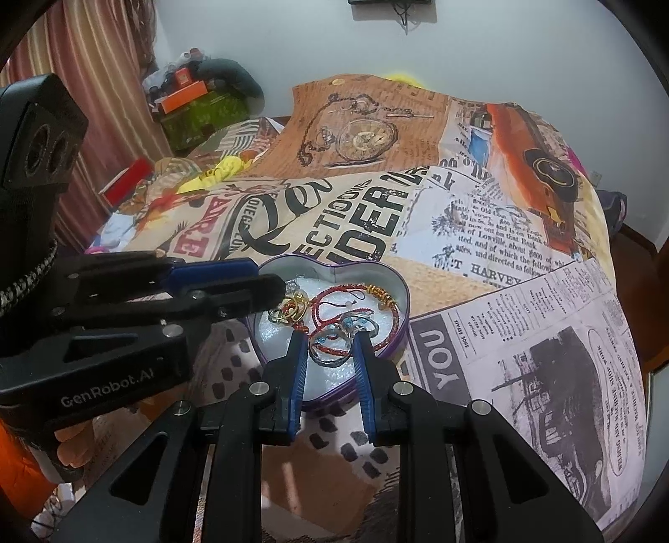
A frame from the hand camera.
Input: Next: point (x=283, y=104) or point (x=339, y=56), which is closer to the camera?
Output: Point (x=339, y=56)
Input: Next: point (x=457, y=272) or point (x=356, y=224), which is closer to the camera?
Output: Point (x=457, y=272)
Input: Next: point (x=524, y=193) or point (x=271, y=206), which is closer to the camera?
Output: Point (x=271, y=206)
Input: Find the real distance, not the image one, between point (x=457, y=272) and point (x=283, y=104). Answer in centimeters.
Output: 169.2 cm
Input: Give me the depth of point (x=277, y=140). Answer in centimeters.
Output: 58.4 cm
